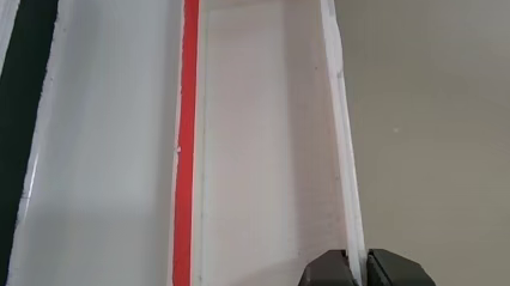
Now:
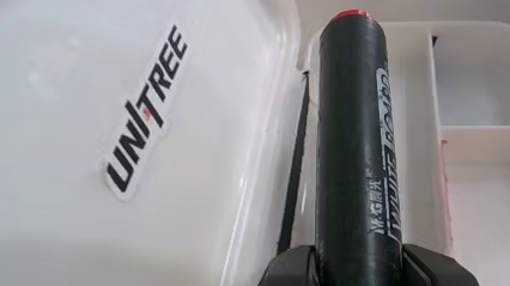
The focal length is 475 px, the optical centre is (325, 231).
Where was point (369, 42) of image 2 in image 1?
out of view
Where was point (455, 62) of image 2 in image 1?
out of view
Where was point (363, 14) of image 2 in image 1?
out of view
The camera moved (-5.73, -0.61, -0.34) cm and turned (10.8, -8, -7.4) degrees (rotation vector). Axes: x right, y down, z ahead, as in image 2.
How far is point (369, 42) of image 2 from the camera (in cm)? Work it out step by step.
In image 1: out of view, so can't triangulate
Estimated depth: about 12.5 cm
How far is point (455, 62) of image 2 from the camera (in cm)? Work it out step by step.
In image 1: out of view, so can't triangulate
Estimated depth: about 19.9 cm
